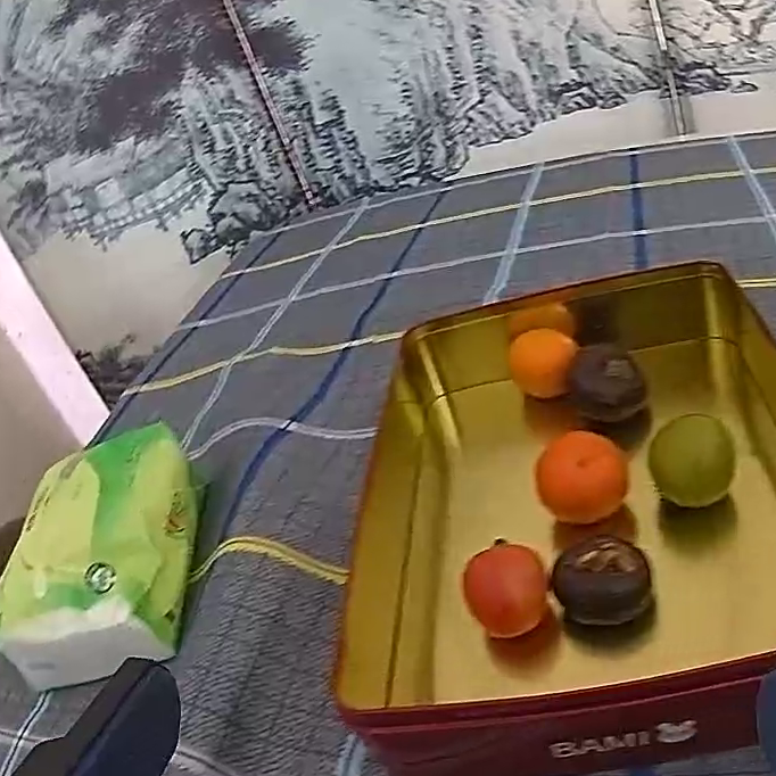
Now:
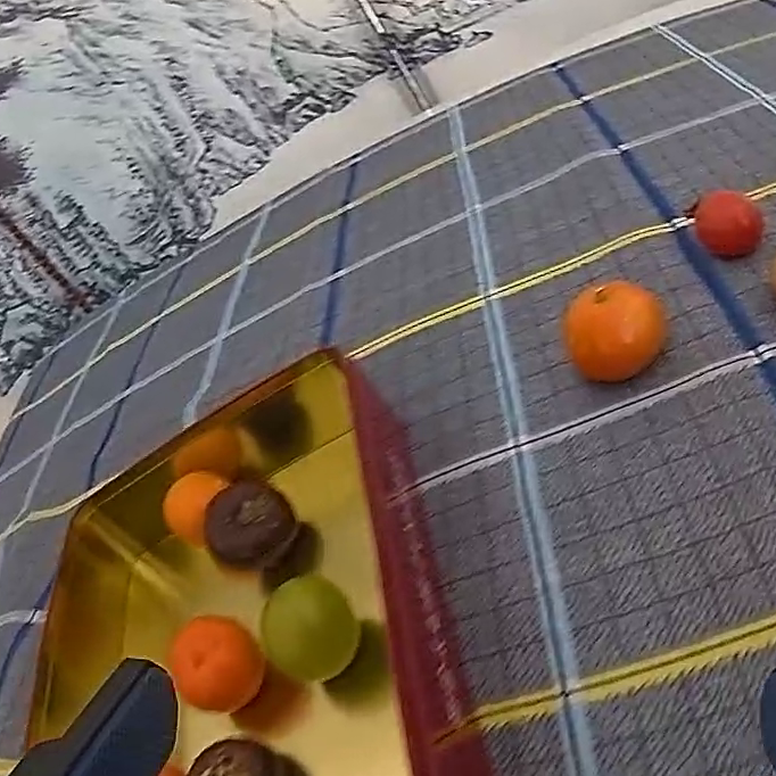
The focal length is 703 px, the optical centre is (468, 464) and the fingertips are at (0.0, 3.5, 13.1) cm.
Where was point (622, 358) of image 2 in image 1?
out of view
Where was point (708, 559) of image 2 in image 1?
out of view
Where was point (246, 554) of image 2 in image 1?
[608, 401]
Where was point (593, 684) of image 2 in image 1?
out of view
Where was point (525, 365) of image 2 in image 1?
out of view
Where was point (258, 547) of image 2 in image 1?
[620, 399]
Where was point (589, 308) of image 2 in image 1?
out of view
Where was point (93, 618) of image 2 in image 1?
[400, 429]
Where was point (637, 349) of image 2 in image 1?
out of view
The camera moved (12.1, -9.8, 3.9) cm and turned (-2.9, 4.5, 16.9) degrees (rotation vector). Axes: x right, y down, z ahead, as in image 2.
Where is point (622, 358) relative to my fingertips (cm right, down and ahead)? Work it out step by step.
In image 1: out of view, so can't triangulate
Depth ≈ 26.2 cm
Right of the camera ≈ 5.9 cm
Down from the camera ≈ -4.0 cm
From the fingertips = (right, down, depth) - fingertips = (5.9, -4.0, 26.2) - (0.0, 3.5, 13.1) = (5.9, -7.5, 13.1) cm
Is that point where the fingertips would close? no
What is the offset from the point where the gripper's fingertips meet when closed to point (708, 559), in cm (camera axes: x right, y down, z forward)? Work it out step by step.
In image 1: out of view, so can't triangulate
Depth ≈ 21.2 cm
Right of the camera ≈ 7.6 cm
Down from the camera ≈ 3.0 cm
From the fingertips = (right, down, depth) - fingertips = (7.6, 3.0, 21.2) - (0.0, 3.5, 13.1) = (7.6, -0.5, 8.1) cm
Is that point where the fingertips would close? no
